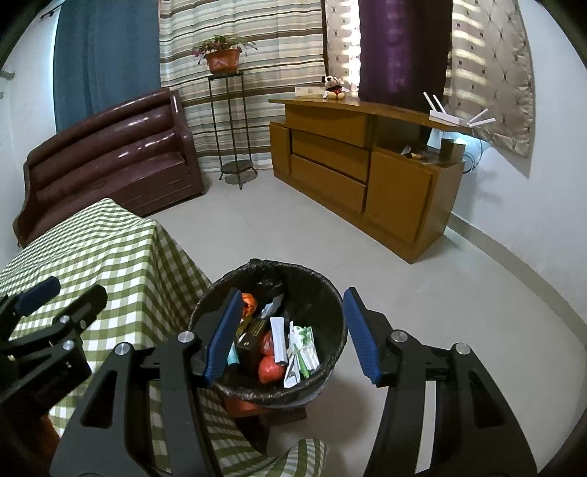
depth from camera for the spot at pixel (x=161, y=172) Depth: 1.42 m.
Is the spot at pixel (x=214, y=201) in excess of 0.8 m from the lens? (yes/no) Yes
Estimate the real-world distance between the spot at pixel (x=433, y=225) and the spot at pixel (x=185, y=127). I get 1.90 m.
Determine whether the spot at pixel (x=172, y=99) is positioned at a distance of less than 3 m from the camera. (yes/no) Yes
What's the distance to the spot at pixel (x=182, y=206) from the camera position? 1.61 m.
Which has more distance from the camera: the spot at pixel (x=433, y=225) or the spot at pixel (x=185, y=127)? The spot at pixel (x=185, y=127) lies farther out.
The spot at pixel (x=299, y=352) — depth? The spot at pixel (x=299, y=352) sits about 0.29 m away.
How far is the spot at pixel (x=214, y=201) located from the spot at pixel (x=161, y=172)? About 0.48 m.
